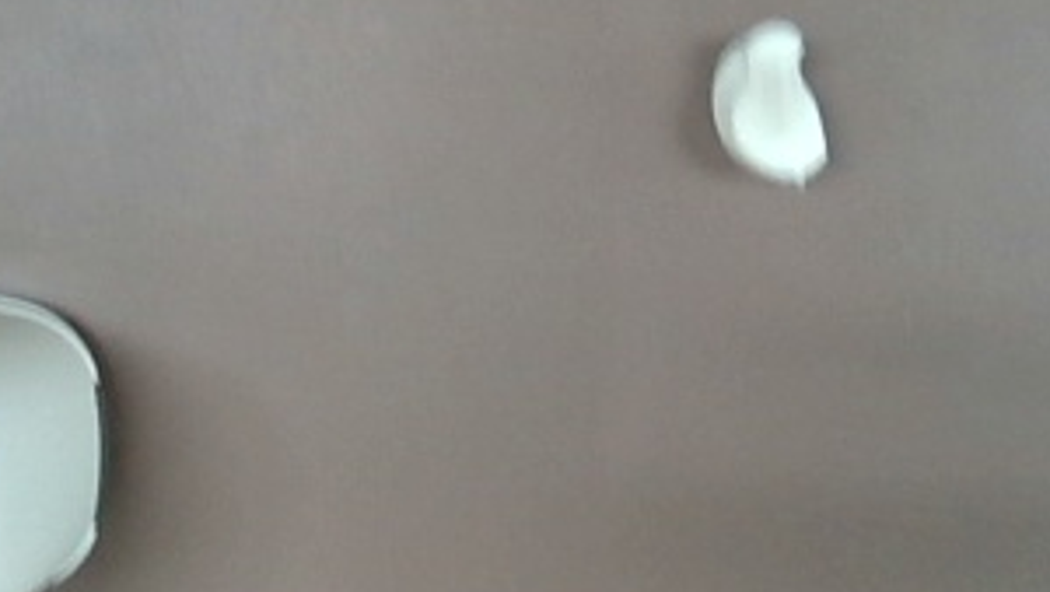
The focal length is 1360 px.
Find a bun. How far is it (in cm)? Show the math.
Pixel: (764, 106)
Opposite edges: (746, 32), (783, 182)
Span in pixels = √((783 − 746)² + (182 − 32)²) = 154 px
Actual span ≈ 6.8 cm
Depth = focal length × actual span / span in pixels = 1360 × 6.8 / 154 = 60.1 cm
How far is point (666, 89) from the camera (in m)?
0.618
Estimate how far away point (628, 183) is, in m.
0.623
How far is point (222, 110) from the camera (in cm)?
62.6
